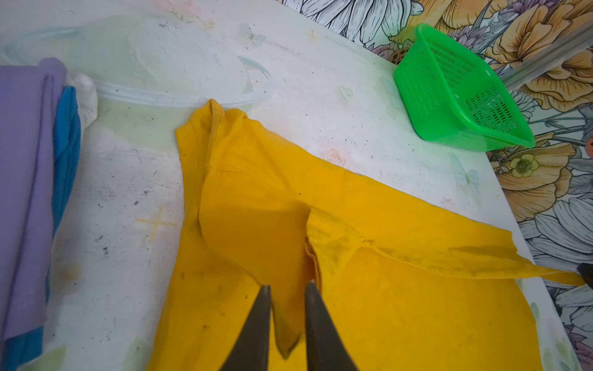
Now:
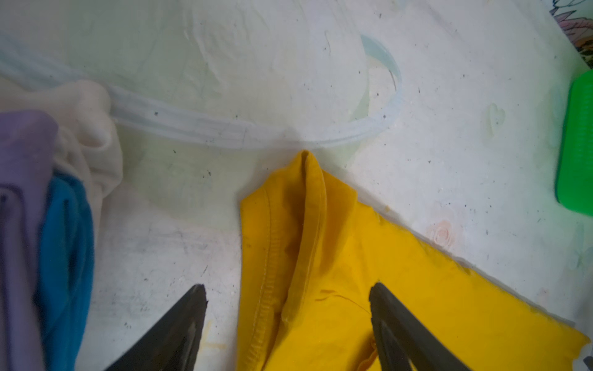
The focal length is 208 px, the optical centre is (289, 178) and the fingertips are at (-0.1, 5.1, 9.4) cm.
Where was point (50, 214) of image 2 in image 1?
[65, 94]
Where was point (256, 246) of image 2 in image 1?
[189, 154]
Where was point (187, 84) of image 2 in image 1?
[135, 78]
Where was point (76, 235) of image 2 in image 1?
[73, 116]
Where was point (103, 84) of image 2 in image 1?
[87, 75]
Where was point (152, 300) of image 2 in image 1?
[118, 189]
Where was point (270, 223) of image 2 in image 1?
[195, 137]
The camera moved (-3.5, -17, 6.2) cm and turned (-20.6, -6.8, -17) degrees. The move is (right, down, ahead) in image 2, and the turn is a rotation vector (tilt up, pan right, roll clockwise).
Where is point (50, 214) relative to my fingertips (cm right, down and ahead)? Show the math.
In image 1: (65, 94)
Lens distortion: small
Corrected for the turn = (65, 94) rotated by (20.6, 6.8, 17) degrees = (105, -72)
Shift in y = -72 - 214 = -286 px
Pixels from centre = -72 - 178 = -250 px
Depth = (focal length · move down - pixels from centre · move ahead) / shift = (208 · (-17) - (-250) · 6.2) / (-286) = (-3536 - (-1550)) / (-286) = -1986 / (-286) = 6.9 cm
Right of the camera = (x - centre x) · depth / focal length = (50 - 289) · 6.9 / 208 = -7.9 cm
Down from the camera = (y - centre y) · depth / focal length = (214 - 178) · 6.9 / 208 = 1.2 cm
From the fingertips = (right, down, depth) - fingertips = (-7.9, 1.2, 6.9) - (-0.1, 5.1, 9.4) = (-7.8, -3.9, -2.5) cm
Between the fingers? no
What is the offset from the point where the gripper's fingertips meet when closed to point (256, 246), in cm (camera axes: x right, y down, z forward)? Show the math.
In image 1: (189, 154)
Lens distortion: small
Corrected for the turn = (189, 154) rotated by (20.6, 6.8, 17) degrees = (230, 47)
Shift in y = 47 - 246 = -199 px
Pixels from centre = 47 - 178 = -131 px
Depth = (focal length · move down - pixels from centre · move ahead) / shift = (208 · (-17) - (-131) · 6.2) / (-199) = (-3536 - (-812.2)) / (-199) = -2723.8 / (-199) = 13.7 cm
Right of the camera ≈ -2.1 cm
Down from the camera ≈ 4.2 cm
From the fingertips = (right, down, depth) - fingertips = (-2.1, 4.2, 13.7) - (-0.1, 5.1, 9.4) = (-2.0, -0.9, 4.3) cm
Between the fingers? no
